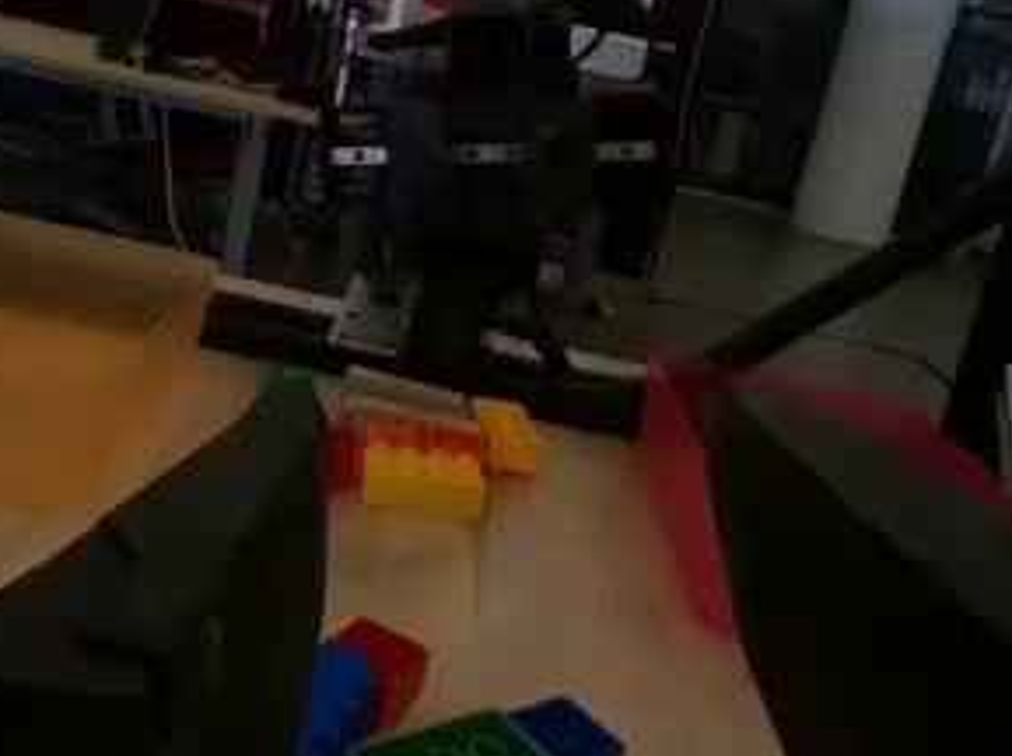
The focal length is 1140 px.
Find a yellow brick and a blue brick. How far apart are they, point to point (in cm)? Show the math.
Yellow brick: at (411, 481), depth ≈ 58.3 cm
Blue brick: at (583, 750), depth ≈ 39.0 cm
Gap in the image plane ≈ 8.3 cm
Depth gap = 58.3 − 39.0 = 19.3 cm
Total distance = √(gap in the image plane² + depth gap²) = √(8.3² + 19.3²) = 21.0 cm
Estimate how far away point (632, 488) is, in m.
0.691
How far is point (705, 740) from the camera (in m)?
0.450
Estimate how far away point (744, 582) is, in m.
0.098
